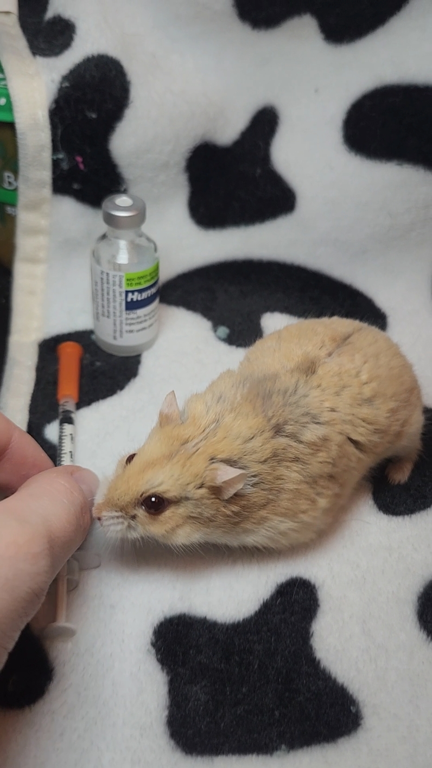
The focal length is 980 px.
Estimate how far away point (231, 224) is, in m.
0.43
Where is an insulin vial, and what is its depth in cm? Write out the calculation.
Position in the image: (125, 280)
Edges: (124, 193), (125, 354)
Apparent size = sqrt((125 - 124)^2 + (354 - 193)^2) = 161 px
Actual size: about 6.4 cm
Distance = focal length * actual size / apparent size = 980 * 6.4 / 161 = 39.0 cm
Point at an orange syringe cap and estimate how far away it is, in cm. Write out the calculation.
Position in the image: (68, 370)
Edges: (67, 397), (71, 341)
Apparent size = sqrt((71 - 67)^2 + (397 - 341)^2) = 56 px
Actual size: about 2.2 cm
Distance = focal length * actual size / apparent size = 980 * 2.2 / 56 = 38.5 cm
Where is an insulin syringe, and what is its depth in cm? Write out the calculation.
Position in the image: (64, 459)
Edges: (60, 638), (69, 341)
Apparent size = sqrt((69 - 60)^2 + (638 - 341)^2) = 297 px
Actual size: about 11.3 cm
Distance = focal length * actual size / apparent size = 980 * 11.3 / 297 = 37.3 cm
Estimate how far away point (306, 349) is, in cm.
34.2
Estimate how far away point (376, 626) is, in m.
0.33
